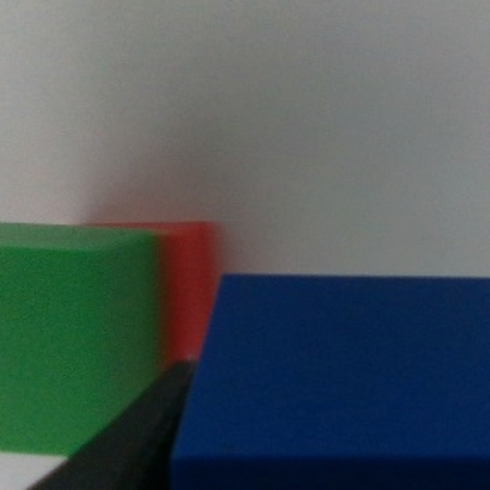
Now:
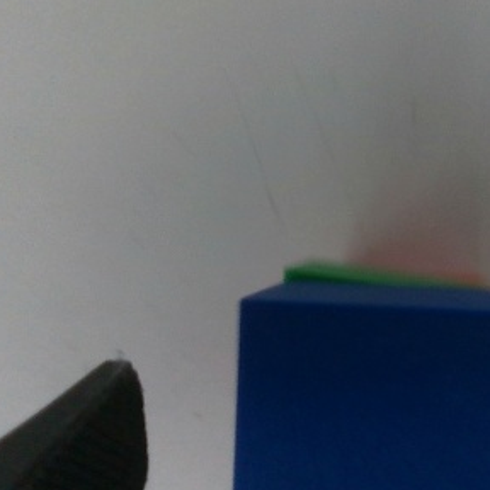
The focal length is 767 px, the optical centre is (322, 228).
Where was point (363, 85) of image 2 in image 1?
[99, 14]
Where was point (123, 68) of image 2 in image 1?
out of view
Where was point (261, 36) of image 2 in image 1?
out of view
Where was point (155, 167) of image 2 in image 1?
out of view
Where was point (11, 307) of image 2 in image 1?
out of view
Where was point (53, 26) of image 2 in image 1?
out of view
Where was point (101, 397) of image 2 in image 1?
on the gripper
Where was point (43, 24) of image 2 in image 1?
out of view
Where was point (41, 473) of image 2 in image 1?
on the gripper
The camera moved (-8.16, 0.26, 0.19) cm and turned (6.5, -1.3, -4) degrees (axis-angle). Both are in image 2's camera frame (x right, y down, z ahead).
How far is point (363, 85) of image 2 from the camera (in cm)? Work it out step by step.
Same point in image 1: (99, 14)
Lens distortion: small
Without the rotation = (99, 14) rotated by (-6.5, 1.3, 4) degrees = (135, 92)
Shift in x = 135 - 363 = -228 px
Pixels from centre = 135 - 322 = -187 px
Depth = (focal length · move right - pixels from centre · move ahead) / shift = (767 · (-8.16) - (-187) · 0.19) / (-228) = (-6258.72 - (-35.53)) / (-228) = -6223.19 / (-228) = 27.3 cm
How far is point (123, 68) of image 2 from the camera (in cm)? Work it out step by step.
Same point in image 1: out of view, so can't triangulate
Depth by eye ≈ 27.9 cm
